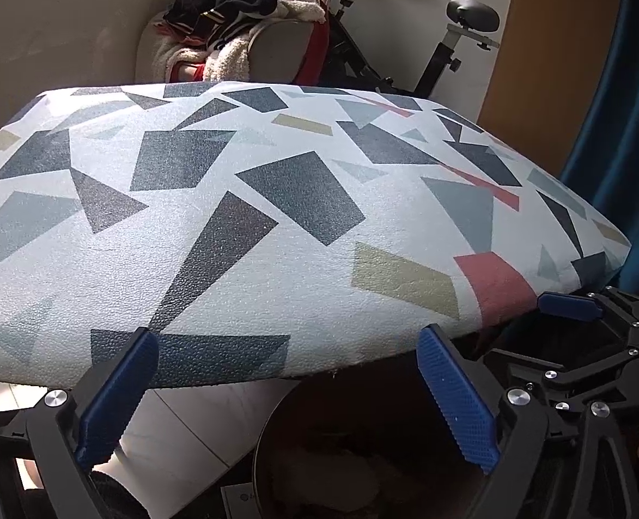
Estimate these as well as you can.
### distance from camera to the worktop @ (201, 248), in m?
0.233

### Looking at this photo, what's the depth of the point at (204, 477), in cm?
50.2

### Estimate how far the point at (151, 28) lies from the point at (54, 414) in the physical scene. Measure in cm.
130.0

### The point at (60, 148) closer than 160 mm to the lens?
No.

